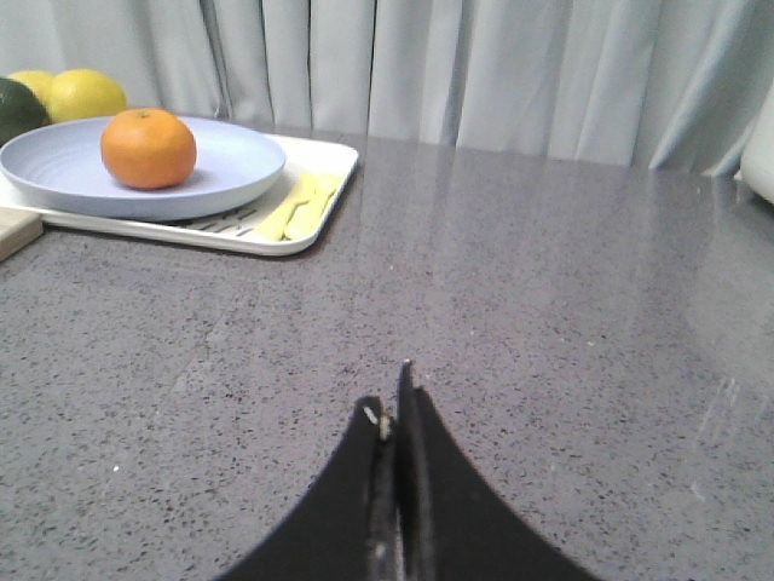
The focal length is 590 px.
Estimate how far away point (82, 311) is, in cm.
34.9
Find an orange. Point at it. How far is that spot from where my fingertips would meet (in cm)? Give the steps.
Where the fingertips would meet: at (398, 439), depth ≈ 11.7 cm
Orange: at (149, 145), depth ≈ 46.9 cm
Ahead = object depth − fingertip depth = 46.9 − 11.7 = 35.2 cm
Right of the fingertips ≈ -18.6 cm
Down from the fingertips ≈ -13.4 cm
Total distance = √(ahead² + right² + down²) = √(35.2² + (-18.6)² + (-13.4)²) = 42.0 cm
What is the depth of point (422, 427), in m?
0.096
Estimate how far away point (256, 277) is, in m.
0.402
